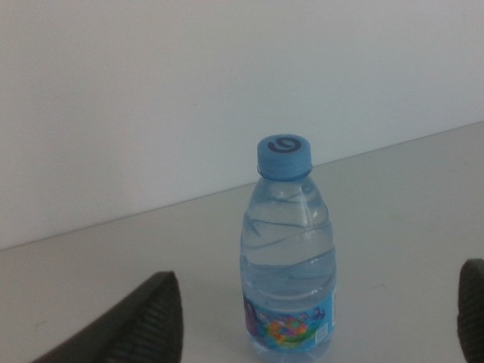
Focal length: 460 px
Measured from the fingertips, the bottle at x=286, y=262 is 18 centimetres away.
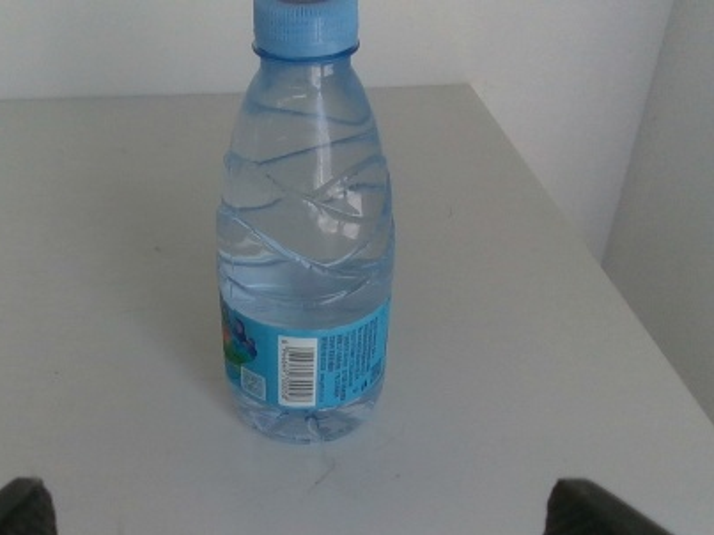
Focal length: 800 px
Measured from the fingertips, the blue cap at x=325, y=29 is 16 centimetres away.
